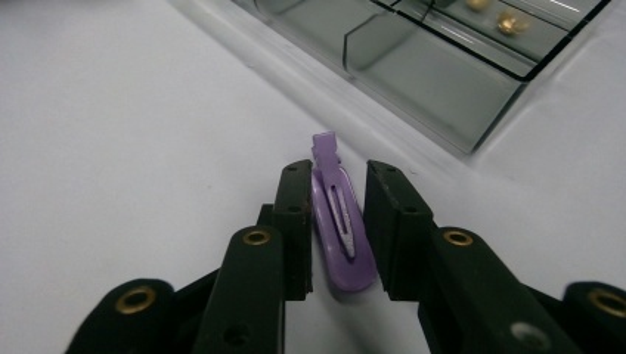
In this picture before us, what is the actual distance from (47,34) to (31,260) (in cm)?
12.7

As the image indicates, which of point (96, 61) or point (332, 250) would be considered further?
point (96, 61)

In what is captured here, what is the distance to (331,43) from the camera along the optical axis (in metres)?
0.154

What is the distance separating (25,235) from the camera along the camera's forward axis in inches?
4.40

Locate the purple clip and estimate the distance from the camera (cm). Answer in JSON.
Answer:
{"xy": [340, 233], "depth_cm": 9.2}

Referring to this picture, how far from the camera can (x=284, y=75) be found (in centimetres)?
14.7

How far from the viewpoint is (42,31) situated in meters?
0.169

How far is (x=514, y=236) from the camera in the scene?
0.106 meters

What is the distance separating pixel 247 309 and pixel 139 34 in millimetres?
170

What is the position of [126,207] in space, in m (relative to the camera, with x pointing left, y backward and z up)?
(0.068, -0.116, -0.011)

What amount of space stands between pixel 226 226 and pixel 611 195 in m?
0.136

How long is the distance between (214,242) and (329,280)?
4.1 centimetres

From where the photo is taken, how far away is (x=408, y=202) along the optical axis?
0.071m

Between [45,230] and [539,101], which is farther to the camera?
[539,101]

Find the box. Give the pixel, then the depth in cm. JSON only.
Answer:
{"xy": [412, 67], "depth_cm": 14.5}

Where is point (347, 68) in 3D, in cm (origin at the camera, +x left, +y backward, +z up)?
(-1.6, -14.4, 4.9)

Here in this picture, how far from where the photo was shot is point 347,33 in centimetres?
14.8

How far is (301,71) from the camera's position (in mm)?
148

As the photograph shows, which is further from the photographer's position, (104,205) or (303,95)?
(303,95)
